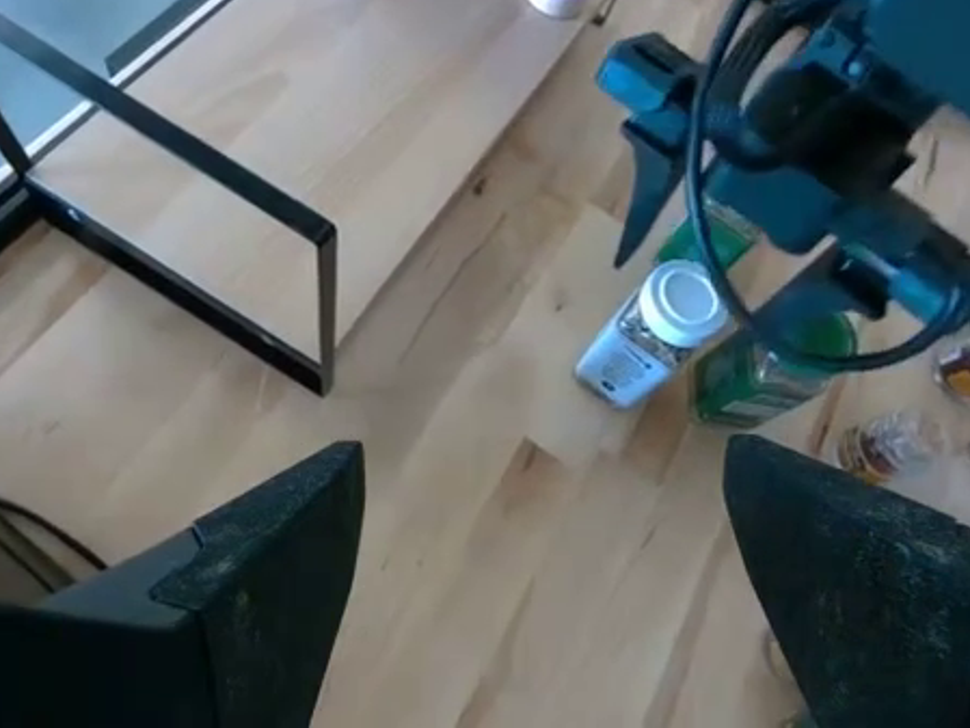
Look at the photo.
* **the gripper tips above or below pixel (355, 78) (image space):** Below.
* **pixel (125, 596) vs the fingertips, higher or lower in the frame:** Lower.
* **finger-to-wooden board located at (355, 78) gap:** 40 cm.
